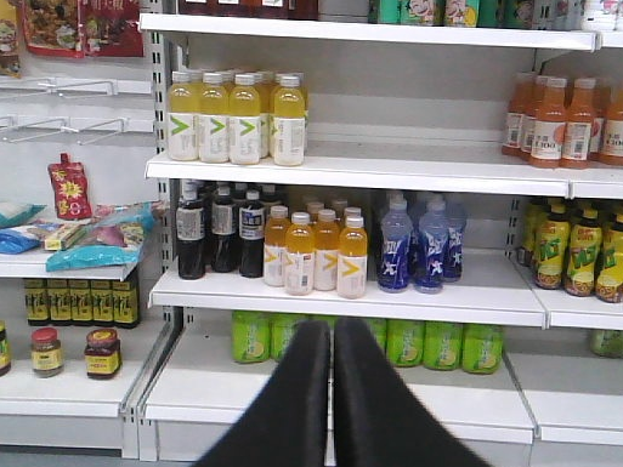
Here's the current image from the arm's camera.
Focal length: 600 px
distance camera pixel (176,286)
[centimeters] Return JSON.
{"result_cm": 141.3}

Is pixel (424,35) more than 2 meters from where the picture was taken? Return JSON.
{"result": false}

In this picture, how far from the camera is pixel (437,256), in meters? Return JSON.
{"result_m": 1.378}

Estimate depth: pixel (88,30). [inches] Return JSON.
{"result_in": 58.6}

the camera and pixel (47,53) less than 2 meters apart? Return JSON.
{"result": true}

